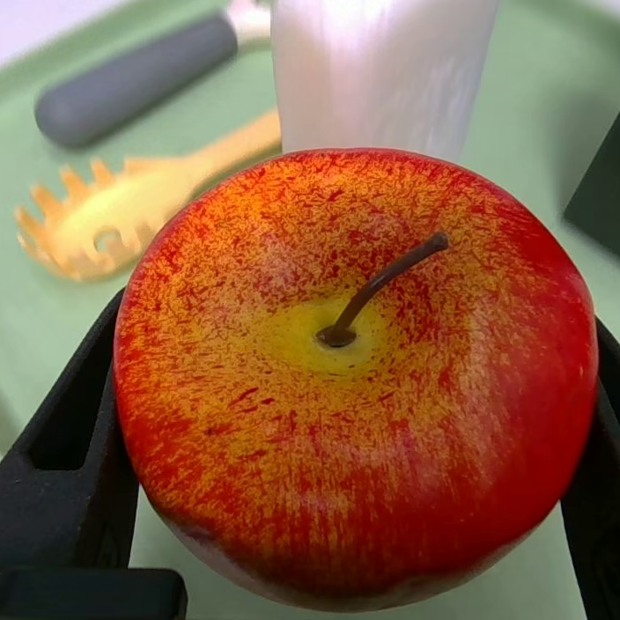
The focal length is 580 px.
The real-world width of the apple is close to 7 cm.
From the viewpoint of this photo, the apple is 8 cm away.
